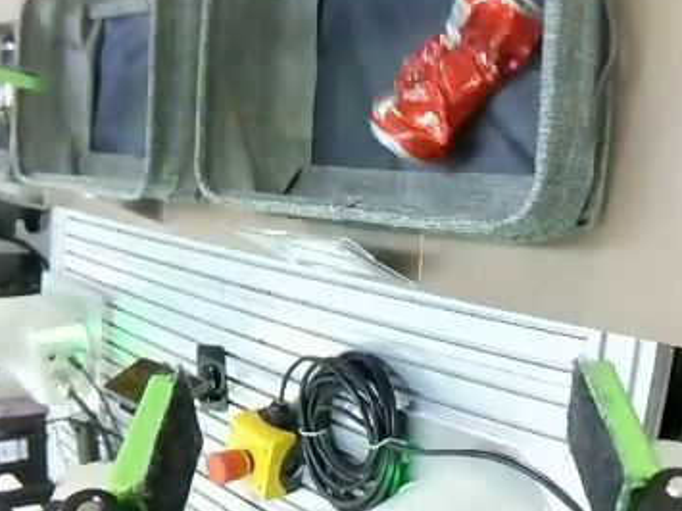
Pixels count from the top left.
(1) Does the basket near <579, 16> sit beyond the 70 centimetres mark from the camera? True or false?
Solution: False.
(2) Verify: point <22, 22> has smaller depth from the camera than the red can near <458, 72>. True or false?
Solution: False.
(3) Tell me the distance from the viewpoint to point <145, 20>. In cm, please. Round it. Number only.
Solution: 72
(4) Quick one: depth of point <654, 235>? In cm, please. Round it. Number only.
Solution: 37
(5) I'd like the distance from the camera to point <8, 421>. In cm, please. Round it. Number only.
Solution: 220
